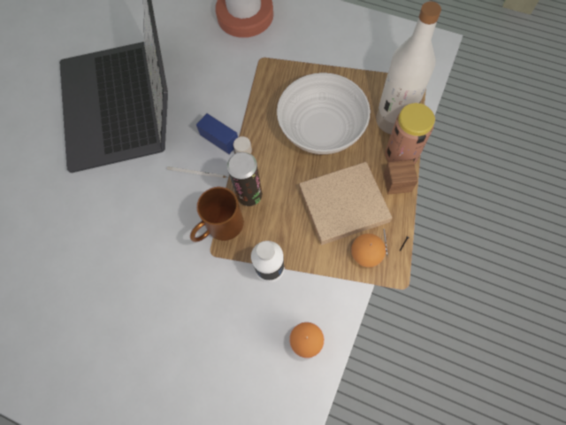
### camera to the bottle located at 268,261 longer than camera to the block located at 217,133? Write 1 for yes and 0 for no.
0

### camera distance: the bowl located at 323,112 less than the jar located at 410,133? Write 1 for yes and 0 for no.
0

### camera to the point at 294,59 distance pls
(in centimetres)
104.2 centimeters

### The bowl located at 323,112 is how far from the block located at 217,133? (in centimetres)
23.5 centimeters

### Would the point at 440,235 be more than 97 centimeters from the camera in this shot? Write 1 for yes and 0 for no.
1

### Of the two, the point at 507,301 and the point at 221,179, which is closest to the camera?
the point at 221,179

